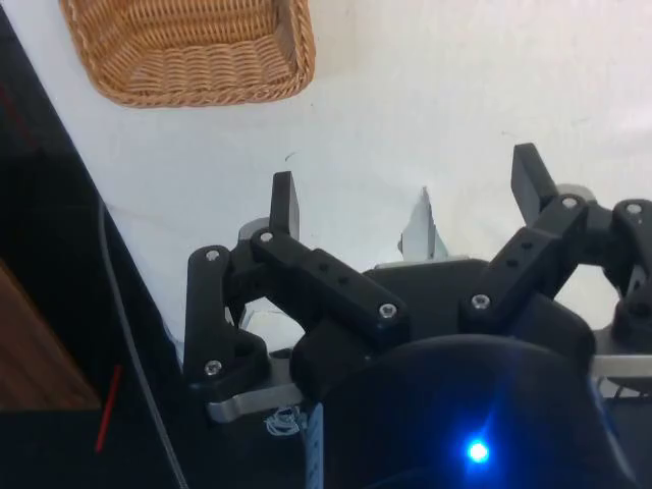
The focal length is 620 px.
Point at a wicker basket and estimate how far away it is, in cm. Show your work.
Location: (150, 53)
Endpoints: (78, 53), (314, 53)
Span in the image = 314 - 78 = 236 px
Real span ≈ 19.2 cm
Depth = focal length × real span / span in the image = 620 × 19.2 / 236 = 50.4 cm
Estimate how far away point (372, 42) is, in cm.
56.8
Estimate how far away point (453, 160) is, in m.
0.671
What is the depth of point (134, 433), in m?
1.121
